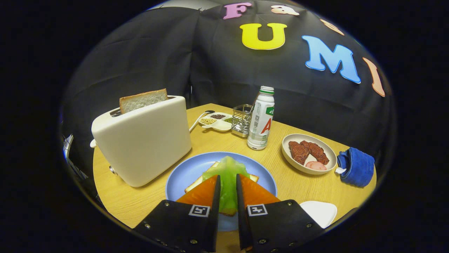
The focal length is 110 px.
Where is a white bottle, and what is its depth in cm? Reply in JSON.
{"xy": [261, 121], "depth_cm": 29.4}
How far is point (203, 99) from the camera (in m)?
0.878
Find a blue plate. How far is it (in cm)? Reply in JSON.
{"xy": [183, 172], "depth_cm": 21.7}
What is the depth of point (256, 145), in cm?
33.6
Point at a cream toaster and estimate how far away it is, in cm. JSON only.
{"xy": [144, 147], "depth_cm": 16.5}
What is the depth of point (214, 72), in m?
0.714
